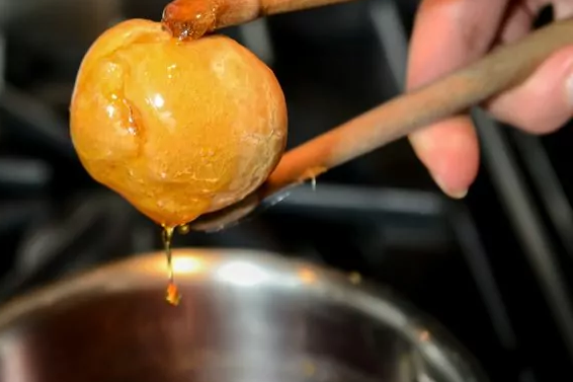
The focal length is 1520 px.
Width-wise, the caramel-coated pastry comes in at 4 cm.
